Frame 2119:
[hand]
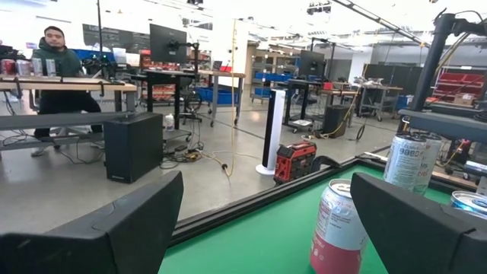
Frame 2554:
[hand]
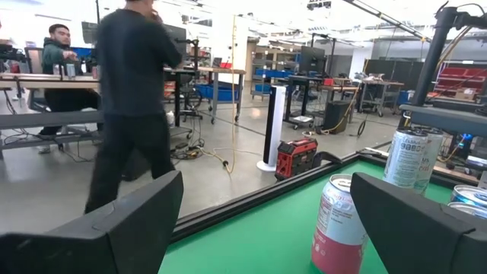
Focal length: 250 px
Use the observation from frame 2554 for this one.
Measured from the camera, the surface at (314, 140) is 2.4 metres away.
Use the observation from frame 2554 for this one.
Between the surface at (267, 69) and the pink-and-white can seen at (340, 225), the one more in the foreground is the pink-and-white can seen at (340, 225).
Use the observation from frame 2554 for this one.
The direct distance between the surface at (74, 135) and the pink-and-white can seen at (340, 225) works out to 3.0 metres.
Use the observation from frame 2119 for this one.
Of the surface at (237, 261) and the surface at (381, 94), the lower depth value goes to the surface at (237, 261).
